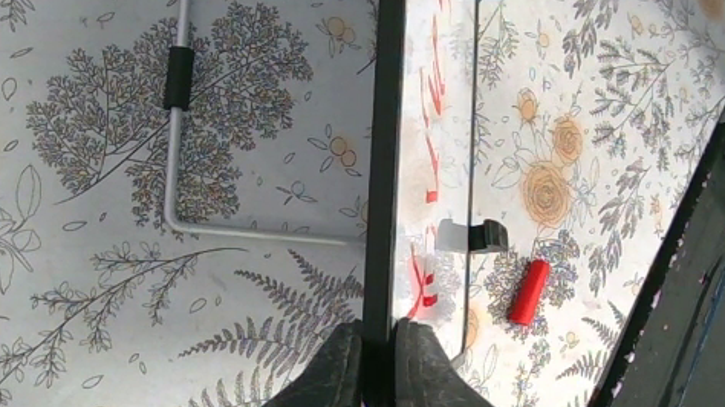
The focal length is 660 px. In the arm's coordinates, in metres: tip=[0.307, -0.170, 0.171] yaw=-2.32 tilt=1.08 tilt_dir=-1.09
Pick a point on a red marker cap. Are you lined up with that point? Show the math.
Red marker cap: at (539, 268)
Spot straight below the gripper: (192, 334)
Gap right in the picture ≈ 0.203 m
Gap up in the picture ≈ 0.040 m
Picture right, in the arm's axes = (cos(yaw), sin(yaw)) = (cos(-2.32), sin(-2.32)) = (-0.681, -0.732)
Picture up, in the arm's axes = (-sin(yaw), cos(yaw)) = (0.732, -0.681)
Move = gap right × picture right + gap up × picture up = 0.203 × (-0.681, -0.732) + 0.040 × (0.732, -0.681) = (-0.109, -0.176) m
Goal = tip + move = (0.307, -0.170) + (-0.109, -0.176) = (0.198, -0.346) m
Distance to move = √((-0.109)² + (-0.176)²) = 0.207 m
Lined up (within 0.02 m)? 0.207 ≥ 0.02, so no
